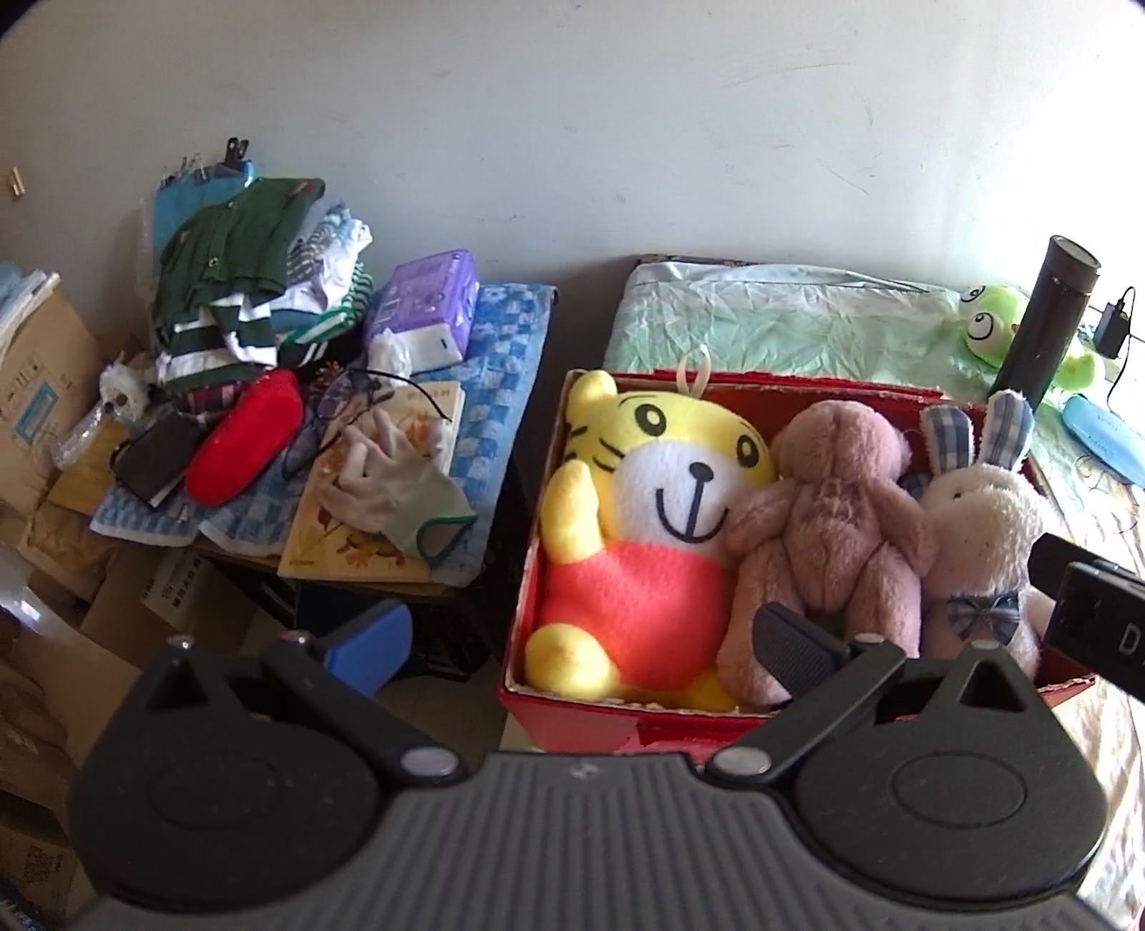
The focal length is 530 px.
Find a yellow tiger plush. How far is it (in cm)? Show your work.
Position in the image: (653, 470)
Opposite edges: (540, 526), (730, 560)
Apparent span = √((730 − 540)² + (560 − 526)²) = 193 px
Real span ≈ 9.0 cm
Depth = focal length × real span / apparent span = 530 × 9.0 / 193 = 24.7 cm
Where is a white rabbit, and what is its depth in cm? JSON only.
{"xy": [987, 515], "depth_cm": 18.7}
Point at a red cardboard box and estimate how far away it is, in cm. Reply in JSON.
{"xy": [562, 725], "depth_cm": 21.2}
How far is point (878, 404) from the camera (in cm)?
28.7
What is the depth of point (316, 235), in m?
0.50
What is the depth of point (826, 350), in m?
0.51
